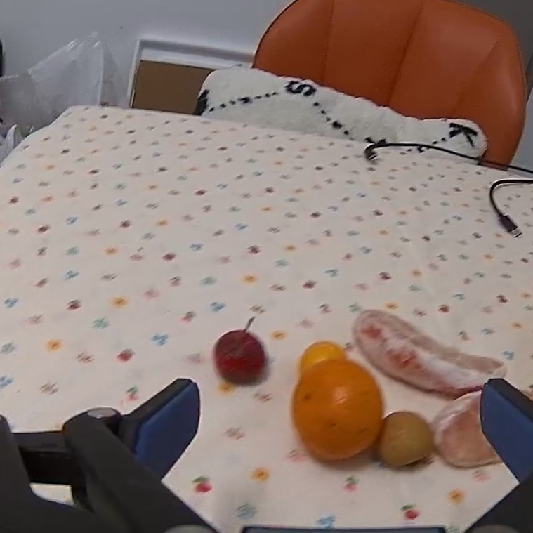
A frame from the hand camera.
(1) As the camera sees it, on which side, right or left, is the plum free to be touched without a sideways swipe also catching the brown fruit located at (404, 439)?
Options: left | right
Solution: left
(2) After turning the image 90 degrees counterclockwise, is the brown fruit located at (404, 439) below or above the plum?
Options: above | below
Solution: above
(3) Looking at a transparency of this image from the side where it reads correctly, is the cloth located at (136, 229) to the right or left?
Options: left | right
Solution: left
